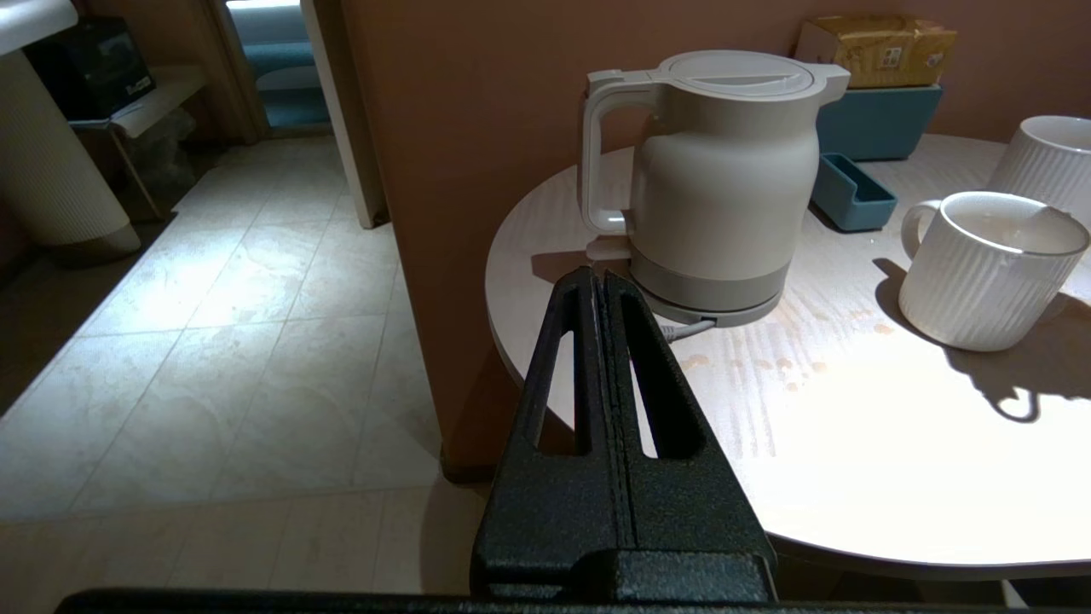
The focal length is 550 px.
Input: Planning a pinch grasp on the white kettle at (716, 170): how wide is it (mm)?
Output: 177
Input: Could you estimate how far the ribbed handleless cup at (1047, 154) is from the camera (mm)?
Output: 510
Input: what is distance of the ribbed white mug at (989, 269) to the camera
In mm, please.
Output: 389
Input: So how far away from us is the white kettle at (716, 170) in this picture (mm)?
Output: 386
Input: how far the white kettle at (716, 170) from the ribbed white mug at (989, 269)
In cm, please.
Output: 21.1
